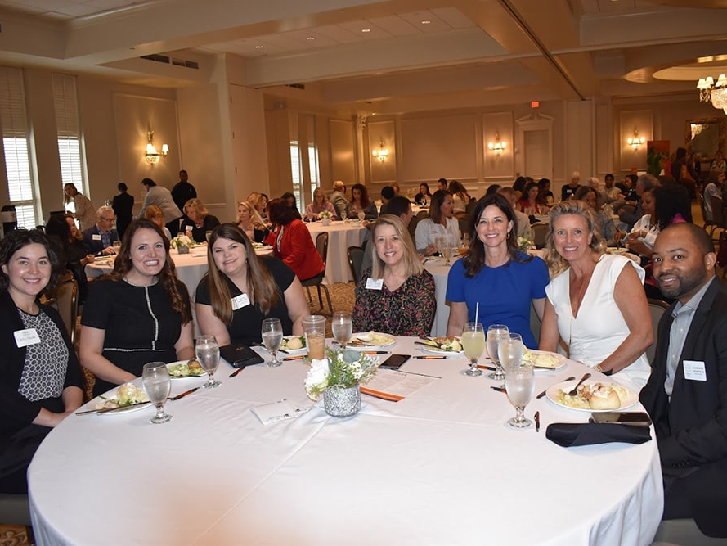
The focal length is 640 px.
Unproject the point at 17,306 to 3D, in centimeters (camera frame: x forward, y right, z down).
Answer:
(247, -132, 13)

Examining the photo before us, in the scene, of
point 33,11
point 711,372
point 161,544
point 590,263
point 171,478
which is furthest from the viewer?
point 33,11

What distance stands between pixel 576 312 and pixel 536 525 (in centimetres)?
159

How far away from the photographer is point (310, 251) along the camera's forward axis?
6473 mm

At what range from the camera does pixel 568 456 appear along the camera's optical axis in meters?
1.54

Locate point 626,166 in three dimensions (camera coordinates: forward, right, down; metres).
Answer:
(20.63, 8.44, -3.42)

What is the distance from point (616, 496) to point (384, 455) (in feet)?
1.77

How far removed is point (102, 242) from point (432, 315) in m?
4.99

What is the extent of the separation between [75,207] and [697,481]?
33.4 feet

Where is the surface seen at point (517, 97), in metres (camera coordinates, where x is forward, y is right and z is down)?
(17.56, 4.20, -4.81)

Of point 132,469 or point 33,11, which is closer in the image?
point 132,469

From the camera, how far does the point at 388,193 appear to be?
1086 cm

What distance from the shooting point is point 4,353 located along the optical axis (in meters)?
2.29

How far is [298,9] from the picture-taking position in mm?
7259

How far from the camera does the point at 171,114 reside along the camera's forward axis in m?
12.6

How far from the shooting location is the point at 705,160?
794 inches

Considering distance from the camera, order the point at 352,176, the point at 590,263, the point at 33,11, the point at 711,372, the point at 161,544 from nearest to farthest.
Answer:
the point at 161,544
the point at 711,372
the point at 590,263
the point at 33,11
the point at 352,176

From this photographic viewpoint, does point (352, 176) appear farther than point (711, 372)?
Yes

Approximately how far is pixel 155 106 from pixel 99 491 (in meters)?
11.9

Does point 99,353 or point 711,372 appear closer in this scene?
point 711,372

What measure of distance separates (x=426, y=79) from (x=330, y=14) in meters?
8.68

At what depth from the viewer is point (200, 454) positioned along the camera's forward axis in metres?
1.66

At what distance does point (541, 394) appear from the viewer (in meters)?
1.95
